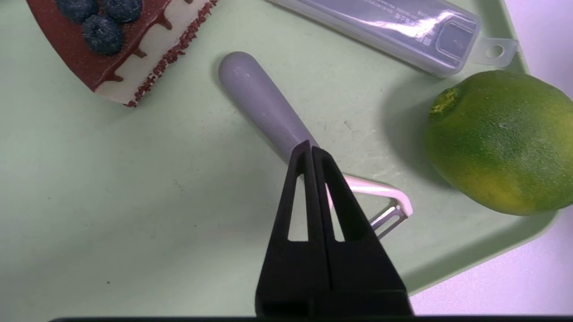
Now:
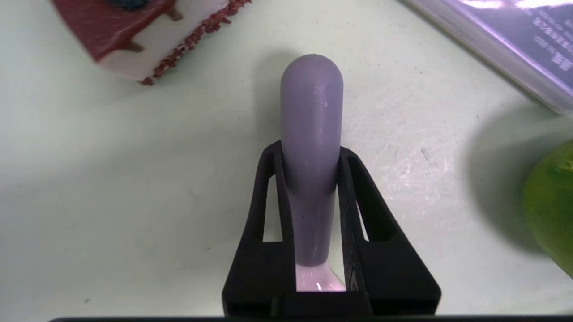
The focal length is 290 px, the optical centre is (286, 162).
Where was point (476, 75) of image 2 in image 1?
[372, 60]
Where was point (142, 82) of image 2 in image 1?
[128, 105]
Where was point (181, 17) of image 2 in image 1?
[145, 54]
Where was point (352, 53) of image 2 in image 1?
[276, 60]
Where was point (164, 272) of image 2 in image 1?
[164, 250]
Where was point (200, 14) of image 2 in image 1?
[160, 50]
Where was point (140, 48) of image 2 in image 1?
[121, 78]
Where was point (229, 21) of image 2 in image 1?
[184, 53]
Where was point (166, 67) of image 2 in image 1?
[144, 92]
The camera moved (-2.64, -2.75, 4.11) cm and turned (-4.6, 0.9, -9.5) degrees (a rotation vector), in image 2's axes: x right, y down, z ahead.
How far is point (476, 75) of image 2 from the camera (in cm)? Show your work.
In image 1: (372, 60)
Lens distortion: small
Without the rotation = (372, 60) rotated by (4.6, -0.9, 9.5) degrees = (388, 50)
Parallax in x = 388 − 476 = -88 px
Pixels from centre = 388 − 286 = 102 px
Depth = (focal length × move right − pixels from centre × move ahead) / parallax = (290 × (-2.64) − 102 × 4.11) / (-88) = (-765.6 − 419.22) / (-88) = -1184.82 / (-88) = 13.5 cm
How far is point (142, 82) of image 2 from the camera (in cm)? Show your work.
In image 1: (128, 105)
Lens distortion: small
Without the rotation = (128, 105) rotated by (4.6, -0.9, 9.5) degrees = (132, 53)
Parallax in y = 53 − 82 = -29 px
Pixels from centre = 53 − 162 = -109 px
Depth = (focal length × move down − pixels from centre × move ahead) / parallax = (290 × (-2.75) − (-109) × 4.11) / (-29) = (-797.5 − (-447.99)) / (-29) = -349.51 / (-29) = 12.1 cm
